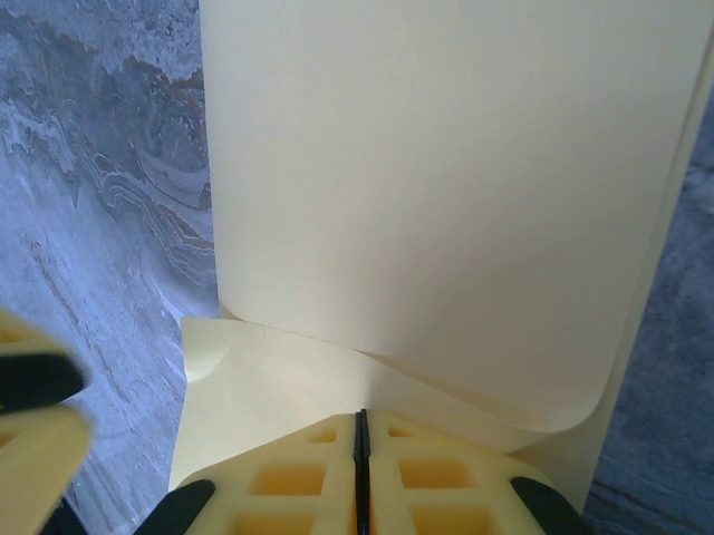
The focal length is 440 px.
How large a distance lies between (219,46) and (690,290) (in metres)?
0.101

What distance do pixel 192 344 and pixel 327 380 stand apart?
57mm

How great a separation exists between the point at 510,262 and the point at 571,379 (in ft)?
0.064

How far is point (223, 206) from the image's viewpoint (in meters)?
0.112

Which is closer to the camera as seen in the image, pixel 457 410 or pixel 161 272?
pixel 457 410

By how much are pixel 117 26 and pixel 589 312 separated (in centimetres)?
14.4

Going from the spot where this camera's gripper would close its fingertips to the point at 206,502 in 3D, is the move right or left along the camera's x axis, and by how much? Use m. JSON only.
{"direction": "left", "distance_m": 0.021}

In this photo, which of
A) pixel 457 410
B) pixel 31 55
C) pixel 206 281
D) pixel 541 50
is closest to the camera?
pixel 541 50

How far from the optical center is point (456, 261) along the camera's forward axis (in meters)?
0.073

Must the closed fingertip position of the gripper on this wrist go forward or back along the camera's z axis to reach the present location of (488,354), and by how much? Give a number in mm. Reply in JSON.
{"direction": "back", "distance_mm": 20}

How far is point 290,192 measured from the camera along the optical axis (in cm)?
9.5

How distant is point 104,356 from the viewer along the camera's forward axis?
0.204m

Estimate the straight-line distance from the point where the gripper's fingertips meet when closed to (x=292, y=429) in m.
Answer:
0.028

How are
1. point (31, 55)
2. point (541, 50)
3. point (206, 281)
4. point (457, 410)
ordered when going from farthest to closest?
point (31, 55)
point (206, 281)
point (457, 410)
point (541, 50)

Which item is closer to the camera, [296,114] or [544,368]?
[544,368]

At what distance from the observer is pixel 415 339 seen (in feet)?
0.270

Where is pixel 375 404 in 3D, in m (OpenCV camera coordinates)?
(0.004, 0.029, 0.093)

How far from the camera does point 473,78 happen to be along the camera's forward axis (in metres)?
0.064

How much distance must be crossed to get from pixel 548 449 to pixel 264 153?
0.263 ft

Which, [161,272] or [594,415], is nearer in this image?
[594,415]

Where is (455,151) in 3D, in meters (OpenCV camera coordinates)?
(0.015, -0.018, 0.068)

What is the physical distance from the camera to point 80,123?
159 millimetres

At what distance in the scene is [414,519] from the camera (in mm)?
57

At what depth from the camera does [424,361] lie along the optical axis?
0.082 metres

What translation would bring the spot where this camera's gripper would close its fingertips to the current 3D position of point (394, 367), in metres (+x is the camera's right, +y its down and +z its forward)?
(0.006, -0.015, -0.006)

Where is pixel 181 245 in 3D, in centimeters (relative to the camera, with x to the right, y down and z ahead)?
(-5.4, -0.7, 13.1)

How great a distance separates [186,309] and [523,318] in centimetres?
10.8
